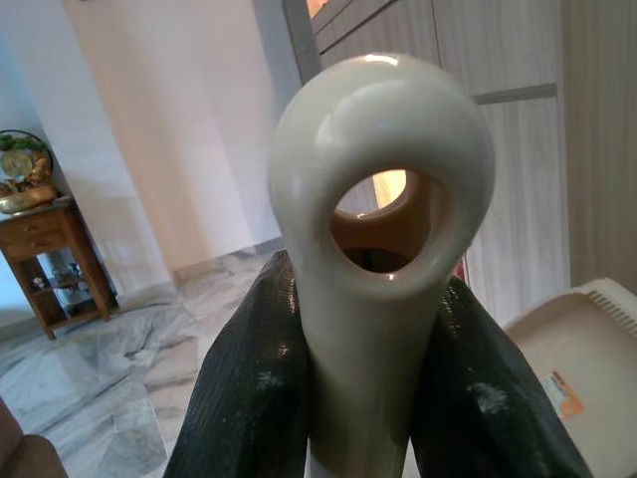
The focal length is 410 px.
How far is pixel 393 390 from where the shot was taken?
64 mm

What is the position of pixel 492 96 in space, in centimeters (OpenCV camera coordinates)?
(37.5, -30.7, 87.4)

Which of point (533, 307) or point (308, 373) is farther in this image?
point (533, 307)

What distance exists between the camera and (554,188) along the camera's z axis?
79.7cm

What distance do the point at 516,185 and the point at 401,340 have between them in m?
0.94

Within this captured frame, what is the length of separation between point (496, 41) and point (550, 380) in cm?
66.0

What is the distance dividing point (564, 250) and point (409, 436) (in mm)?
886

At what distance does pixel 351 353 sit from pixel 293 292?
1.4cm

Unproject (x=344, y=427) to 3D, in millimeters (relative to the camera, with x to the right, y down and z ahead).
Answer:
(4, 33, 69)

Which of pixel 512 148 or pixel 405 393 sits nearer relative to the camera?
pixel 405 393

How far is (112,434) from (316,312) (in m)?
1.49

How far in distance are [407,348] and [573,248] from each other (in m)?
0.90

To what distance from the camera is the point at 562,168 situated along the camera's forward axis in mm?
766

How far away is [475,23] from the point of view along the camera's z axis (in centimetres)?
85.3

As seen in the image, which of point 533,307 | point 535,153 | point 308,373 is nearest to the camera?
point 308,373

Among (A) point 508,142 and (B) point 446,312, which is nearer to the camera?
(B) point 446,312

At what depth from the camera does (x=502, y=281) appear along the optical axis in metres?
1.04

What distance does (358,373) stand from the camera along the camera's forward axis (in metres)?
0.06

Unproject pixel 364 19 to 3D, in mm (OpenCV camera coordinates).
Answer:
(146, -721, 1328)

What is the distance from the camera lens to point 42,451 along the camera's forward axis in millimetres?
849

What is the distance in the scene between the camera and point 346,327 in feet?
0.19

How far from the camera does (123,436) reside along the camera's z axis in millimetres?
1228

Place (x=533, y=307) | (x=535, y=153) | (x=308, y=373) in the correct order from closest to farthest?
1. (x=308, y=373)
2. (x=533, y=307)
3. (x=535, y=153)
